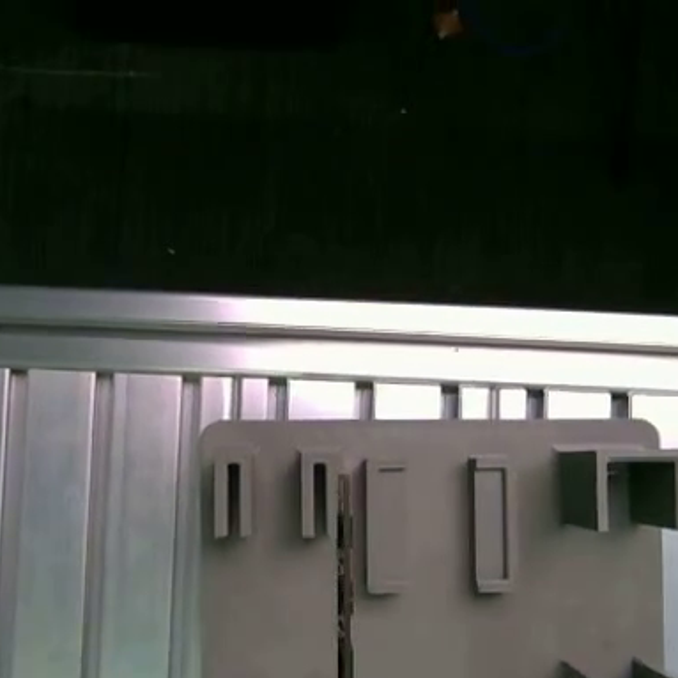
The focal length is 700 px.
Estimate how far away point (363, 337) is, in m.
0.32
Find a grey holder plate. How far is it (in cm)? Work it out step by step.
Location: (508, 558)
Opposite edges: (204, 623), (661, 621)
Size in pixels = sqrt((661 - 204)^2 + (623 - 621)^2) = 457 px
Actual size: about 20.4 cm
Distance = focal length * actual size / size in pixels = 700 * 20.4 / 457 = 31.2 cm
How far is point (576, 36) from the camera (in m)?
1.14
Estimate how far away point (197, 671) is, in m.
0.31
